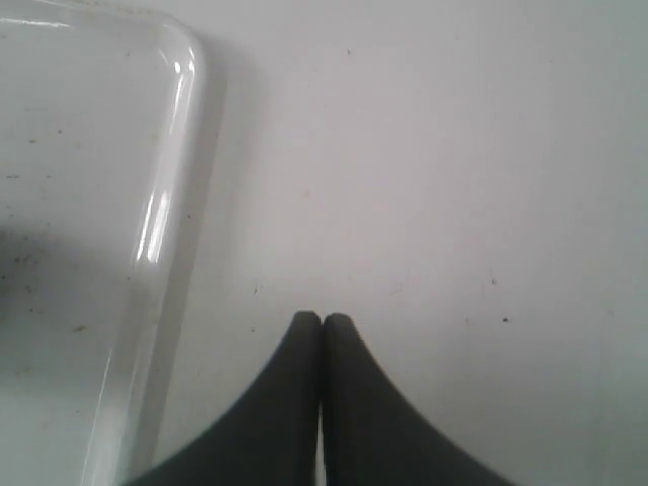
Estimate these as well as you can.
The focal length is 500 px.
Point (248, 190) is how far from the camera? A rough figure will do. 240 millimeters
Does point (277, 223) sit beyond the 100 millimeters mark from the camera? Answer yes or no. yes
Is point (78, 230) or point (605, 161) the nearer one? point (78, 230)
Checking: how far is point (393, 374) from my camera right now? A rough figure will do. 230 millimeters
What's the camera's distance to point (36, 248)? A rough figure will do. 223 millimeters
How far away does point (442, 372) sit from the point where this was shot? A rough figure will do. 233 millimeters
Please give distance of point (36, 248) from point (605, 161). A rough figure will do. 281 millimeters
